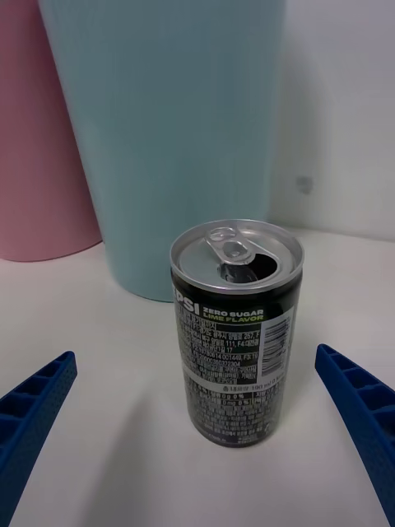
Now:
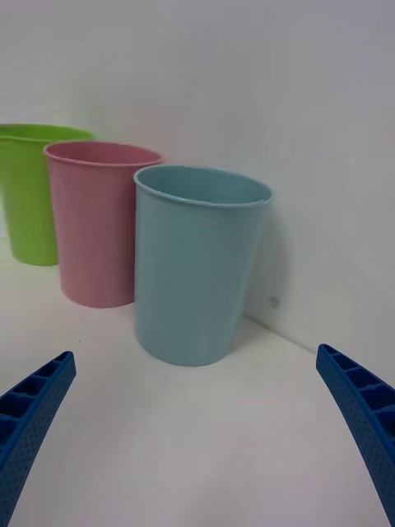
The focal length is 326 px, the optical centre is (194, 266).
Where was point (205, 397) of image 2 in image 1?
hidden
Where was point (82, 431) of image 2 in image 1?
[49, 474]
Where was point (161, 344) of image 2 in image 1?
[155, 285]
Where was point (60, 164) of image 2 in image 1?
out of view
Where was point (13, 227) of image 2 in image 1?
out of view
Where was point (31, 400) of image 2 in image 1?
on the gripper
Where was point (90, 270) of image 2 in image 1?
[12, 209]
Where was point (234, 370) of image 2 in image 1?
hidden
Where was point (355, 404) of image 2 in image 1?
on the gripper
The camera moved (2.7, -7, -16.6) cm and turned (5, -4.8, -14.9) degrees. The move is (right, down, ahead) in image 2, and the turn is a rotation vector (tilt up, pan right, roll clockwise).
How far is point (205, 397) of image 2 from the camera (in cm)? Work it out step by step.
Match in image 1: hidden, so can't triangulate
Estimated depth ≈ 37.8 cm
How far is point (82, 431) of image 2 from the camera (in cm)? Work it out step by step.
Match in image 1: (49, 474)
Lens distortion: too large to triangulate
Estimated depth ≈ 32.2 cm
